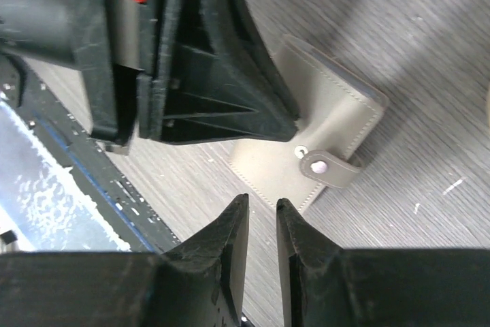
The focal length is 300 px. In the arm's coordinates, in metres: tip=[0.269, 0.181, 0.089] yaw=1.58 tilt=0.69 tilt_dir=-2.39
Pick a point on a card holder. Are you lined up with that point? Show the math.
Card holder: pixel (289, 169)
Going straight down, the gripper lands at: (296, 173)
Error right in the image ~ -0.010 m
Error up in the image ~ -0.005 m
Image right, in the arm's axes = (cos(yaw), sin(yaw)) = (cos(1.58), sin(1.58)) = (-0.009, 1.000)
Image up, in the arm's axes = (-sin(yaw), cos(yaw)) = (-1.000, -0.009)
Move = error right * image right + error up * image up = -0.010 * (-0.009, 1.000) + (-0.005) * (-1.000, -0.009) = (0.005, -0.010) m
Goal = tip + move = (0.269, 0.181) + (0.005, -0.010) = (0.274, 0.171) m
Length of the move = sqrt(0.005**2 + (-0.010)**2) = 0.011 m
Lined up (within 0.02 m)? 0.011 < 0.02, so yes
